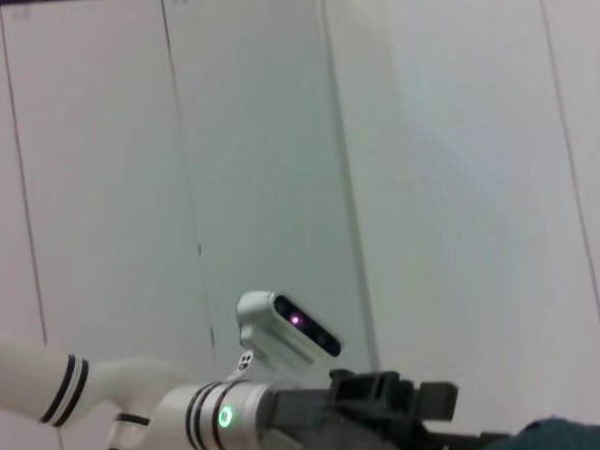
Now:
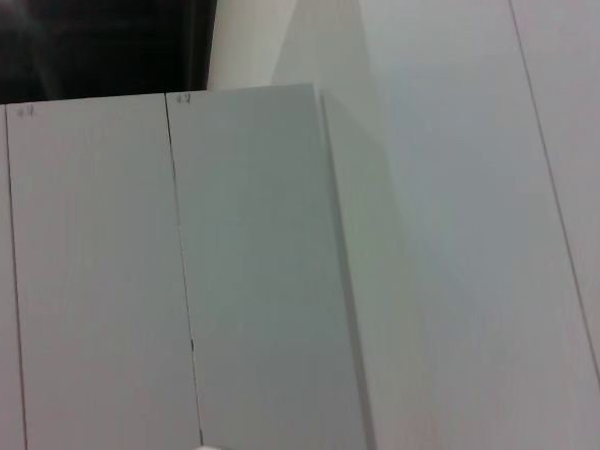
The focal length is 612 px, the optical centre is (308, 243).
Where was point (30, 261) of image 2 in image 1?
[38, 164]
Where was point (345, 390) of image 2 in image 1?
[346, 283]
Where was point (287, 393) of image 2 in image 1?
[292, 286]
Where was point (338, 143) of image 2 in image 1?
[338, 40]
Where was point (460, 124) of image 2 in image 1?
[465, 13]
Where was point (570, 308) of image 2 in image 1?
[564, 187]
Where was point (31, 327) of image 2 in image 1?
[44, 228]
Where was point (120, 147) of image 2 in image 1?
[118, 47]
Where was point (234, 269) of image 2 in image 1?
[238, 170]
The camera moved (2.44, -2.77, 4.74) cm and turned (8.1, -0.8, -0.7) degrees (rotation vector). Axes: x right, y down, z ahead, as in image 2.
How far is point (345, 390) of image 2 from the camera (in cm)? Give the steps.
Same point in image 1: (346, 283)
Lens distortion: small
Corrected for the turn = (346, 283) rotated by (-8.1, 0.8, 0.7) degrees = (354, 372)
Shift in y = 372 - 390 = -18 px
Pixels from centre = 372 - 243 = 129 px
Depth = (focal length * move down - pixels from centre * move ahead) / shift = (612 * (-2.77) - 129 * 4.74) / (-18) = (-1695.24 - 611.46) / (-18) = -2306.7 / (-18) = 128.1 cm
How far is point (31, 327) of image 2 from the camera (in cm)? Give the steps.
Same point in image 1: (44, 228)
Lens distortion: small
Corrected for the turn = (44, 228) rotated by (-8.1, 0.8, 0.7) degrees = (52, 311)
Shift in x = 52 - 31 = 21 px
Pixels from centre = 52 - 308 = -256 px
Depth = (focal length * move right - pixels from centre * move ahead) / shift = (612 * 2.44 - (-256) * 4.74) / 21 = (1493.28 - (-1213.44)) / 21 = 2706.72 / 21 = 128.9 cm
